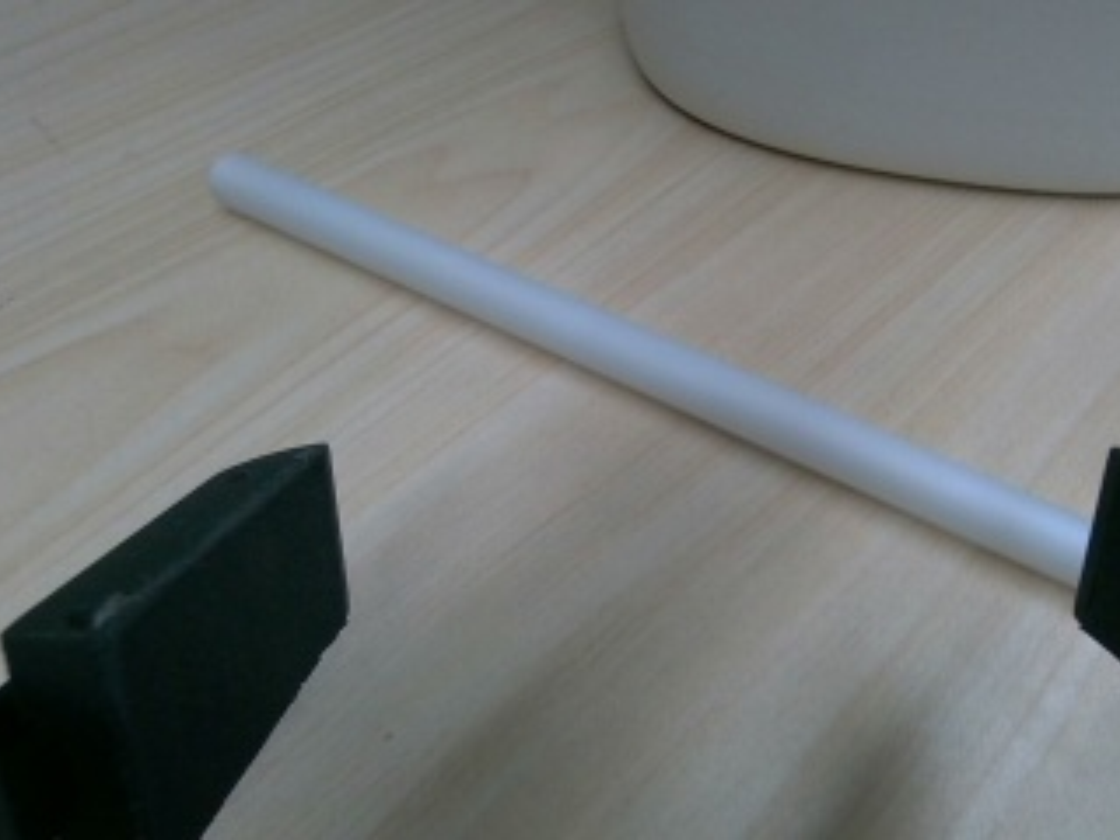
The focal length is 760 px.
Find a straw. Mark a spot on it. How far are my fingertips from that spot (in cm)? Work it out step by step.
Where the fingertips would meet: pixel (713, 463), depth ≈ 11.2 cm
Straw: pixel (638, 362), depth ≈ 14.8 cm
Ahead = object depth − fingertip depth = 14.8 − 11.2 = 3.6 cm
Right of the fingertips ≈ -1.1 cm
Down from the fingertips ≈ -1.8 cm
Distance = √(ahead² + right² + down²) = √(3.6² + (-1.1)² + (-1.8)²) = 4.2 cm
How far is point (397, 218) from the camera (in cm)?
16.5
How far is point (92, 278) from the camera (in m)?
0.16
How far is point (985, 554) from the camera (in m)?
0.14
